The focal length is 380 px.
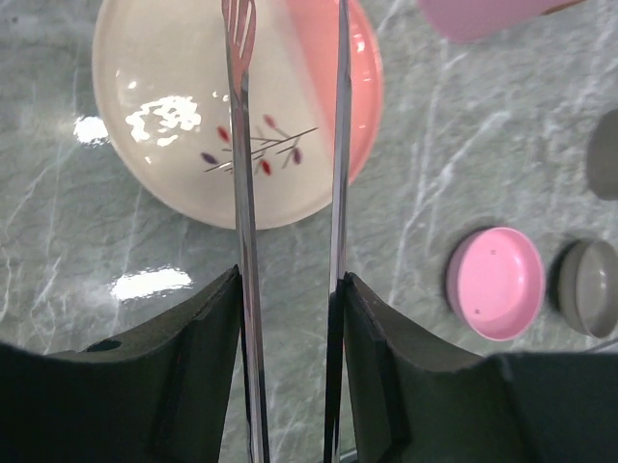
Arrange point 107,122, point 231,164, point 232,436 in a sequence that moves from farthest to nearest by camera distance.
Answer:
1. point 232,436
2. point 231,164
3. point 107,122

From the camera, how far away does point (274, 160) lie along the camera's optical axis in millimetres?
293

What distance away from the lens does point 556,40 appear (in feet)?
1.232

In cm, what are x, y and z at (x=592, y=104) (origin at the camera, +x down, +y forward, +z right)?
(-14.2, 40.9, 31.2)

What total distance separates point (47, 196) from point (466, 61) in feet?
1.184

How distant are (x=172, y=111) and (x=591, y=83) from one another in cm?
43.1

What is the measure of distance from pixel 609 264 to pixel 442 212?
0.862ft

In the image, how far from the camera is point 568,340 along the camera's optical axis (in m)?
0.469

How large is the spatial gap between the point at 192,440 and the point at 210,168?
0.219 meters

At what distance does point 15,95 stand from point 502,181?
41.4 cm

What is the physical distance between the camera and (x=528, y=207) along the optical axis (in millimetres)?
404

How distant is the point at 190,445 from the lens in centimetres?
8.5

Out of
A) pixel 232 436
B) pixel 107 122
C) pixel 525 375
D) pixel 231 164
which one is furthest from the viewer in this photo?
pixel 232 436

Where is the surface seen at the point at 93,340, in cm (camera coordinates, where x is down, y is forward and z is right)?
(8.0, 28.1, -16.1)

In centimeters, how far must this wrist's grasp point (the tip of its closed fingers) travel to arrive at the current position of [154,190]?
15.8

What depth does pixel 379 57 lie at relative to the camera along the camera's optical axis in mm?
300

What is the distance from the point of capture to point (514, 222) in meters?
0.401

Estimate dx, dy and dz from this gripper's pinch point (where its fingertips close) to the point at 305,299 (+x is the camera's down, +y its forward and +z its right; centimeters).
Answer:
(4.0, 18.5, 0.4)

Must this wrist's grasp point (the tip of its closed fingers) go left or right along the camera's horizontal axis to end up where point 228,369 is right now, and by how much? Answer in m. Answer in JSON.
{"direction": "left", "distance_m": 0.020}

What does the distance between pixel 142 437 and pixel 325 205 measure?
270mm

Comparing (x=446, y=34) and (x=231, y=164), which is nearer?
(x=231, y=164)

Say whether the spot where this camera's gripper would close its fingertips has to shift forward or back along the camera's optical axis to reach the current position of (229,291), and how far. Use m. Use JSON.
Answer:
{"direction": "back", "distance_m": 0.027}

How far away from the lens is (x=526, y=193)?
15.74 inches

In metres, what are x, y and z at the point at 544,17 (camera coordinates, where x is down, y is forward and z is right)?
(-0.212, 0.365, 0.231)

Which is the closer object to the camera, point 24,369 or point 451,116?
point 24,369

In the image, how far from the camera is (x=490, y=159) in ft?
1.229

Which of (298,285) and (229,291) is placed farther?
(298,285)
